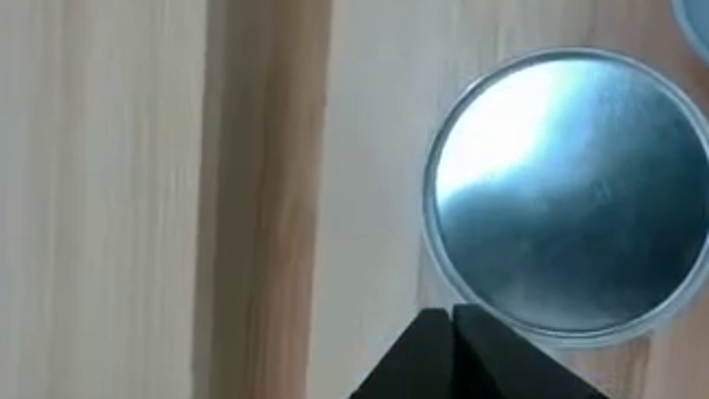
How far away from the viewer does the point at [562, 330] sit (cm)?
=> 16.0
How far does the point at [343, 81] lie from the point of view of this shot (cm)?
=> 28.1
What is the depth value of the point at [152, 391] (cm)?
=> 26.9
In this picture, how far from the camera is the point at [445, 220] (cm)?
=> 16.8
Looking at this photo, what's the depth of the point at [57, 100] (cm)?
=> 27.4
What distance separates the point at [397, 295] from the camera (cm)?
=> 28.0
How far back from the lens is the point at [14, 369] (cm)?
=> 29.4
